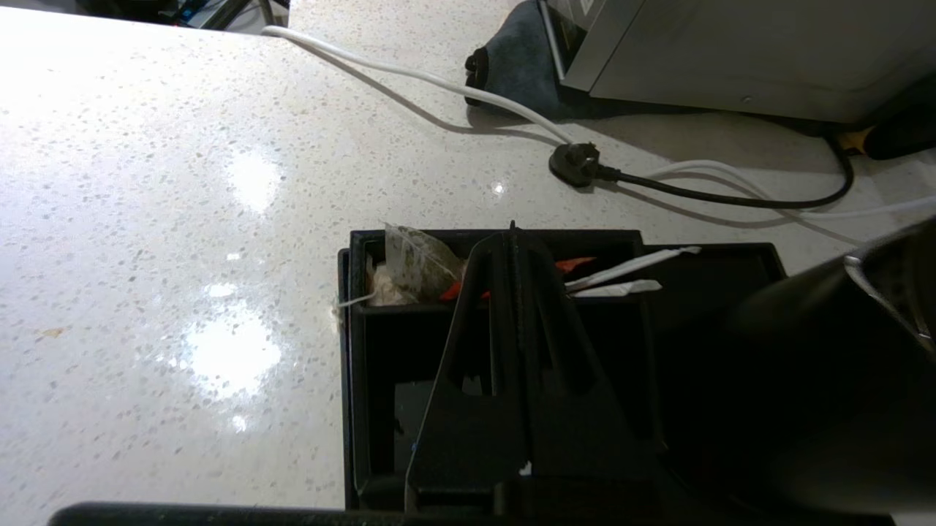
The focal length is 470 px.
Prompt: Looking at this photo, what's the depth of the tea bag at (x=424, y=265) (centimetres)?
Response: 21.9

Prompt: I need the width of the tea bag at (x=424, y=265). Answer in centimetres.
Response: 3.6

